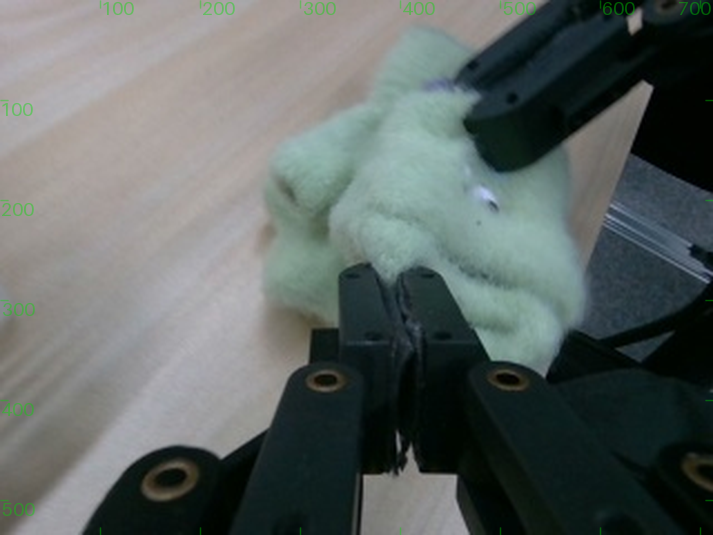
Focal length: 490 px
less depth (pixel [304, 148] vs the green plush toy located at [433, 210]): the green plush toy located at [433, 210]
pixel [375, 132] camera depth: 13.6 centimeters
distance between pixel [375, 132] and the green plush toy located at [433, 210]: 3.9 centimeters
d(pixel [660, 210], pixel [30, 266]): 131.9 centimeters
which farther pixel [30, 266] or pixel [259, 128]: pixel [259, 128]
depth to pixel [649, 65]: 11.3 centimeters
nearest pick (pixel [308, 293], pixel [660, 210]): pixel [308, 293]
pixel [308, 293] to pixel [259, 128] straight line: 9.2 centimeters
